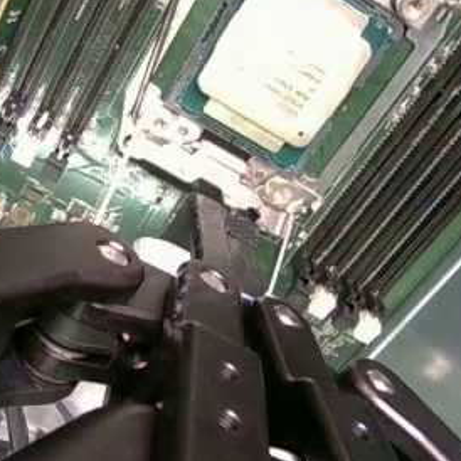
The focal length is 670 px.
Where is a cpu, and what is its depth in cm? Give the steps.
Position in the image: (296, 58)
Endpoints: (228, 26), (343, 102)
Apparent size = √((343 − 228)² + (102 − 26)²) = 138 px
Real size ≈ 4.3 cm
Distance from the camera = focal length × real size / apparent size = 670 × 4.3 / 138 = 20.9 cm
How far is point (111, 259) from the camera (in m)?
0.117
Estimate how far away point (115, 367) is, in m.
0.114
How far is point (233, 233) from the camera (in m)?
0.157
